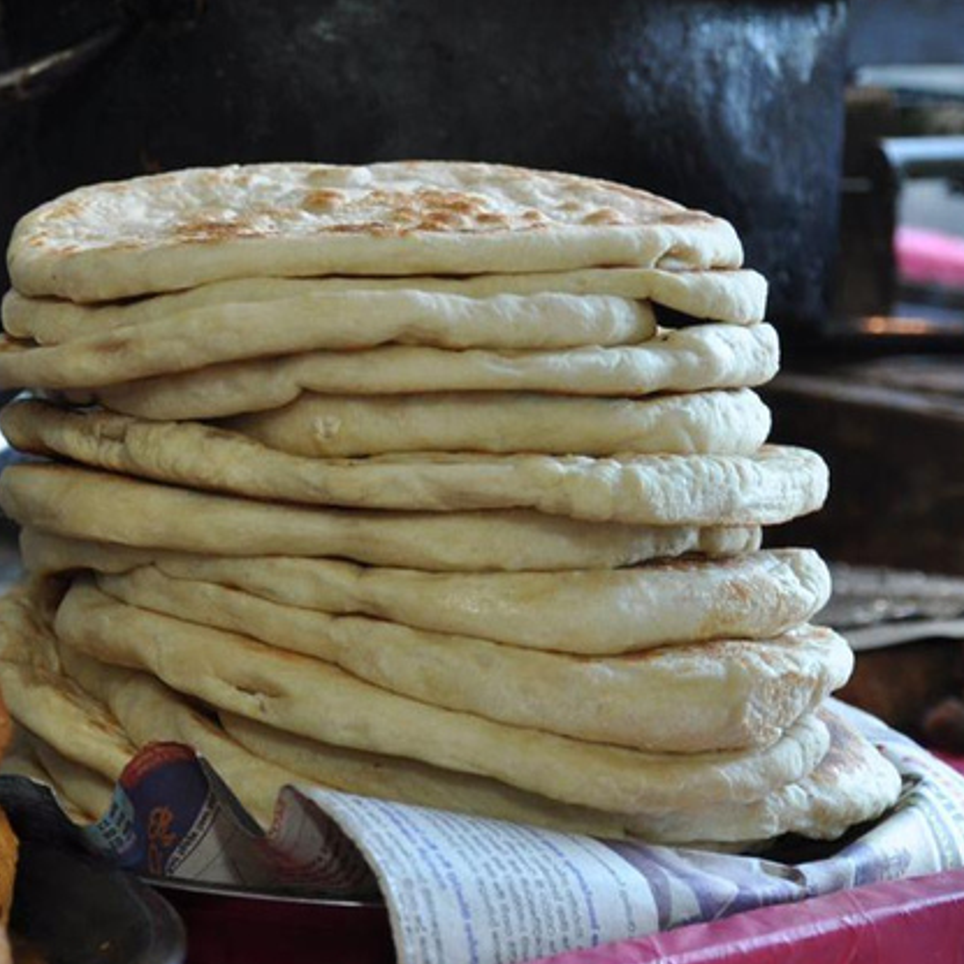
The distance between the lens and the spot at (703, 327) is 0.827 m.
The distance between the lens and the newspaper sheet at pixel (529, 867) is 0.771 m.
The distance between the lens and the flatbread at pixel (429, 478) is 0.786 m.
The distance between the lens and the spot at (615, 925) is 0.765 m.
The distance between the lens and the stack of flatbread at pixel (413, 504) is 0.788 m.
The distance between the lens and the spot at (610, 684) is 0.779 m.
